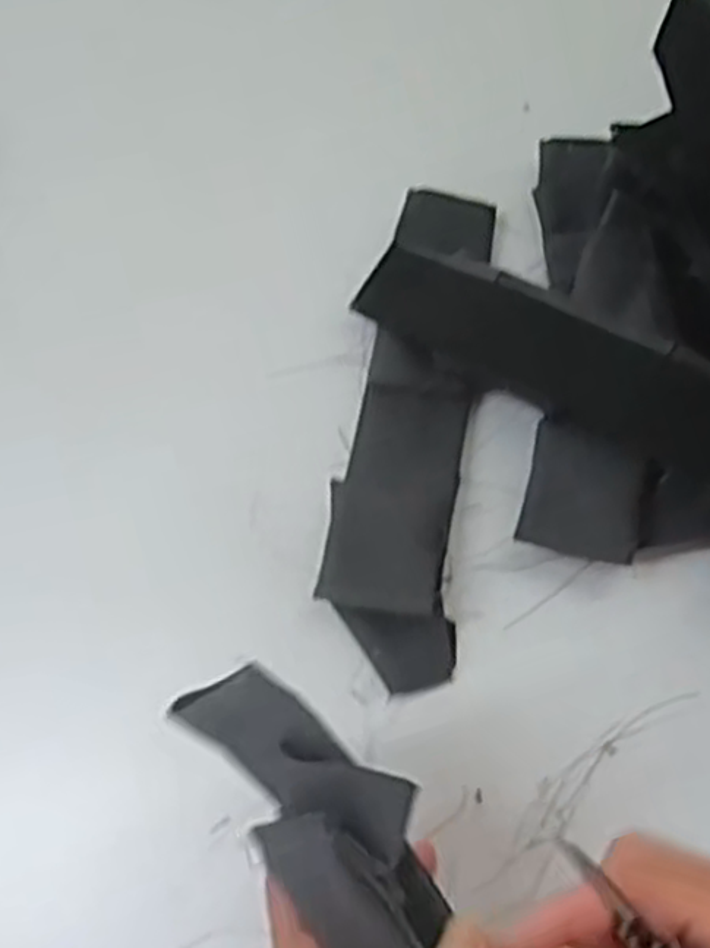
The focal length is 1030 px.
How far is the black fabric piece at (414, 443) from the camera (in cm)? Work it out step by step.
Edge pixels: (433, 189), (389, 693)
Actual span ≈ 21.2 cm
Span in the image = √((433 − 389)² + (693 − 189)²) = 506 px
Depth = focal length × actual span / span in the image = 1030 × 21.2 / 506 = 43.2 cm
